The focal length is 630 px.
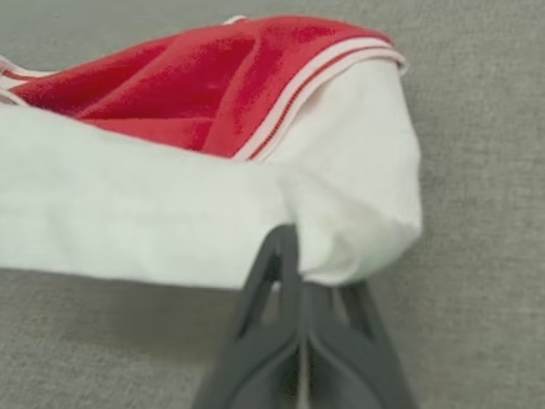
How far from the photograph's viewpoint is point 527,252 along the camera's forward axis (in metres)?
0.155

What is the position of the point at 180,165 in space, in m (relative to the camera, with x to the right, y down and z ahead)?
(-0.020, -0.009, 0.136)

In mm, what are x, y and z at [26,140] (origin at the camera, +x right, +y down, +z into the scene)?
(-57, -15, 149)

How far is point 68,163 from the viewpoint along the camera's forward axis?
144 millimetres

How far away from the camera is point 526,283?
149 millimetres

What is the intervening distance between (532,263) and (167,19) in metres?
0.244

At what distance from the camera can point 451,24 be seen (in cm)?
24.3

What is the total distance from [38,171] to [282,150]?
6.1 centimetres

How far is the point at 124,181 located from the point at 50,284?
8.3cm

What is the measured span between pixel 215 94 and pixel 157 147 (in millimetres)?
73

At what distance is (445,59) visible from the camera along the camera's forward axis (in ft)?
0.740

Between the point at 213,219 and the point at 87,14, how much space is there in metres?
0.297

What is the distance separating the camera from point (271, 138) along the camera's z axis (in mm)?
175

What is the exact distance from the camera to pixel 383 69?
17.1 cm

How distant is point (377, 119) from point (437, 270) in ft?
0.138

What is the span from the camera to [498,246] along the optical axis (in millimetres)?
159

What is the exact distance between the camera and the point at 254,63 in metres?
0.196

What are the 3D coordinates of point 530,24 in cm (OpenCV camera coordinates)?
(9.5, -6.7, 22.6)
